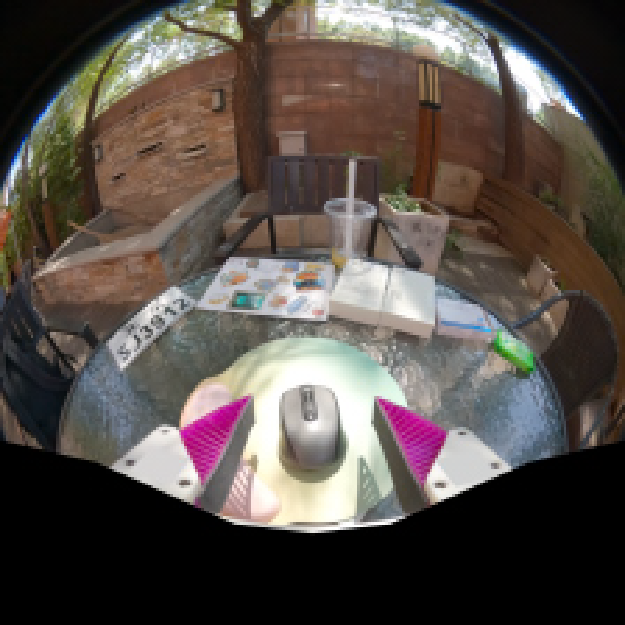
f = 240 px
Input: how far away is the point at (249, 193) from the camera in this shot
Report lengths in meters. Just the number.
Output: 2.48
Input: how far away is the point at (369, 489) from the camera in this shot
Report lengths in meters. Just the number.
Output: 0.18
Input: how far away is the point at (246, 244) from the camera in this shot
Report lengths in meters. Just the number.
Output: 2.02
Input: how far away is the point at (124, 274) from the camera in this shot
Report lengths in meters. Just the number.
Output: 1.35
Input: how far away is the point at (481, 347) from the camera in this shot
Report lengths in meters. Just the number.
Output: 0.30
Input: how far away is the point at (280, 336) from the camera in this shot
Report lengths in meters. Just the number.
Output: 0.32
